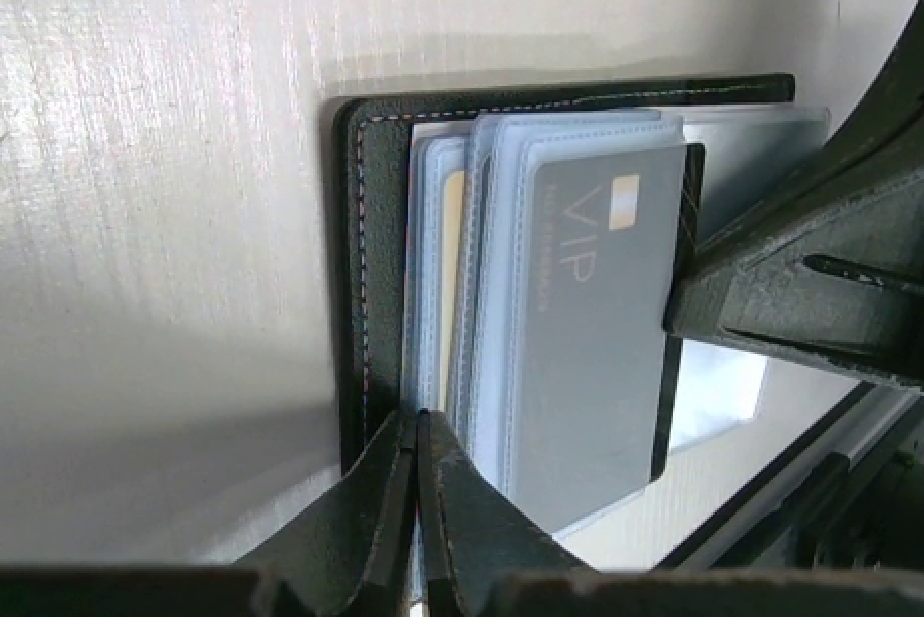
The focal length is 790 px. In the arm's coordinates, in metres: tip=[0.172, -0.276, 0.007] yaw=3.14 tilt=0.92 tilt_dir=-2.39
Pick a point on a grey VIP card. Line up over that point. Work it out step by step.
Grey VIP card: pixel (601, 224)
Going straight down, the gripper lands at: (410, 426)
Offset right in the image ≈ 0.036 m
Offset up in the image ≈ 0.036 m
Image right, in the arm's axes = (cos(yaw), sin(yaw)) = (cos(3.14), sin(3.14)) = (-1.000, 0.002)
Image up, in the arm's axes = (-sin(yaw), cos(yaw)) = (-0.002, -1.000)
Move = offset right × image right + offset up × image up = 0.036 × (-1.000, 0.002) + 0.036 × (-0.002, -1.000) = (-0.036, -0.036) m
Goal = tip + move = (0.172, -0.276) + (-0.036, -0.036) = (0.136, -0.312) m
Distance to move = √((-0.036)² + (-0.036)²) = 0.051 m
Lined up already (within 0.02 m)? 0.051 ≥ 0.02, so no
